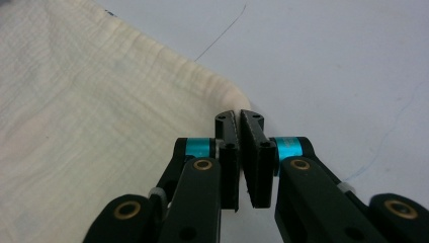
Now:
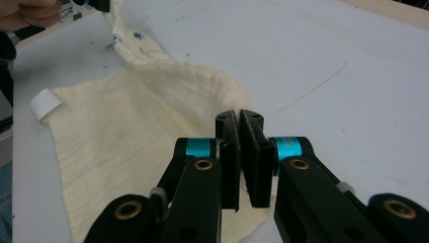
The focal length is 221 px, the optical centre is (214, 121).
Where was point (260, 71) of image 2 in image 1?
[128, 39]
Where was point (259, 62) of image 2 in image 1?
[128, 24]
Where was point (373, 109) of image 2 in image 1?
[275, 76]
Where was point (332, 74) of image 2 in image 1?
[224, 29]
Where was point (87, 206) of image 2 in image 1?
out of view
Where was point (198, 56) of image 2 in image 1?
[46, 27]
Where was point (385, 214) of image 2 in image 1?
on the gripper
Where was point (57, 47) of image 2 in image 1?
out of view
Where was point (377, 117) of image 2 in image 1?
[280, 87]
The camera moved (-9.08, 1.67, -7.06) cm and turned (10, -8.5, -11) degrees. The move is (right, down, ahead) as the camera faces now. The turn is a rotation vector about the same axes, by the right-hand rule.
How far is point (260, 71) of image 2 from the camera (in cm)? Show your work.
Same point in image 1: (128, 39)
Lens distortion: small
Without the rotation = (128, 39) rotated by (-10, 8.5, 11) degrees = (179, 72)
Parallax in x = 179 − 260 = -81 px
Pixels from centre = 179 − 214 = -35 px
Depth = (focal length × move right − pixels from centre × move ahead) / parallax = (221 × (-9.08) − (-35) × (-7.06)) / (-81) = (-2006.68 − 247.1) / (-81) = -2253.78 / (-81) = 27.8 cm
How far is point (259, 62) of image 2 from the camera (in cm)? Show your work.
Same point in image 1: (128, 24)
Lens distortion: small
Without the rotation = (128, 24) rotated by (-10, 8.5, 11) degrees = (182, 60)
Parallax in x = 182 − 259 = -77 px
Pixels from centre = 182 − 214 = -32 px
Depth = (focal length × move right − pixels from centre × move ahead) / parallax = (221 × (-9.08) − (-32) × (-7.06)) / (-77) = (-2006.68 − 225.92) / (-77) = -2232.6 / (-77) = 29.0 cm
